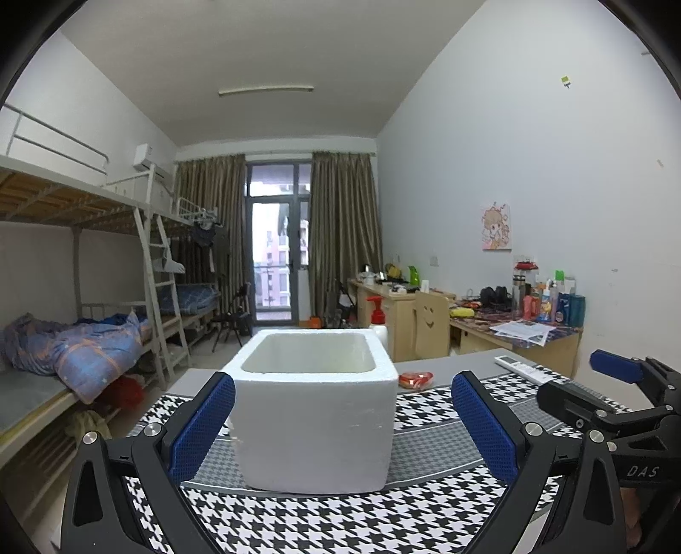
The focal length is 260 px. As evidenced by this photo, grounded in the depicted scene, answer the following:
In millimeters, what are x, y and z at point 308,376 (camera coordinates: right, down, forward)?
(-31, 72, 232)

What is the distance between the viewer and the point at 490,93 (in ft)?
4.00

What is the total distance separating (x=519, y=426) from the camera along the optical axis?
6.5cm

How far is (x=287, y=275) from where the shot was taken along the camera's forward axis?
4051 millimetres

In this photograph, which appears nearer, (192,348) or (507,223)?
(507,223)

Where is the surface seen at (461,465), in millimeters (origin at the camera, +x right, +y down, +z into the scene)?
(160, 228, 274)

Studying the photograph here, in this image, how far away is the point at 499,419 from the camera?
7.1 centimetres

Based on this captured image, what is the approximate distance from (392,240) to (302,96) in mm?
2333

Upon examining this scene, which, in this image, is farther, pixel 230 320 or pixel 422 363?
pixel 230 320

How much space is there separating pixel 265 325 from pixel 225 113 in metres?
3.29

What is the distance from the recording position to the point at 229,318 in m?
2.93

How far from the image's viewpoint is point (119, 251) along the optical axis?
2.20 meters

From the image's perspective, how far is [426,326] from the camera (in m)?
1.40

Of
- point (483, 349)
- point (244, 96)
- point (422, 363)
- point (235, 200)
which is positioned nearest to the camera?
point (422, 363)

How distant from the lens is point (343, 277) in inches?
156.26

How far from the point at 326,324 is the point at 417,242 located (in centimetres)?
182.2

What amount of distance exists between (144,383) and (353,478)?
2178mm

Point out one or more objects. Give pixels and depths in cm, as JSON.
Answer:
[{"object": "houndstooth mat", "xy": [323, 520], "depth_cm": 20.5}, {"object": "white foam box", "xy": [315, 409], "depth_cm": 22.5}]
